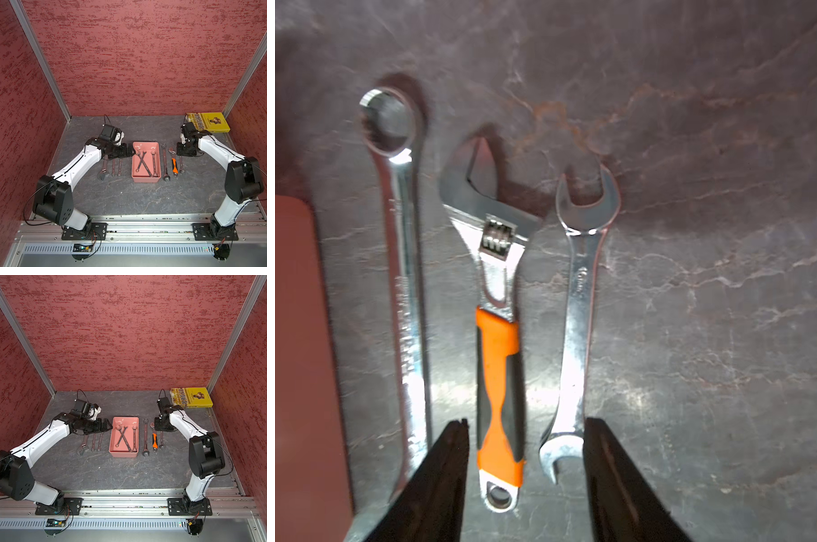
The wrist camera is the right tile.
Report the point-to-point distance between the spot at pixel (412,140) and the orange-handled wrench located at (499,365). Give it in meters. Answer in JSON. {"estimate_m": 0.123}
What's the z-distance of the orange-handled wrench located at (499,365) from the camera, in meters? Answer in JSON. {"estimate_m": 0.170}
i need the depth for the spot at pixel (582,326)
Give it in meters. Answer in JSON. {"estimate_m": 0.173}
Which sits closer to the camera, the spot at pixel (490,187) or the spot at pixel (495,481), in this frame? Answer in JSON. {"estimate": "spot at pixel (490,187)"}
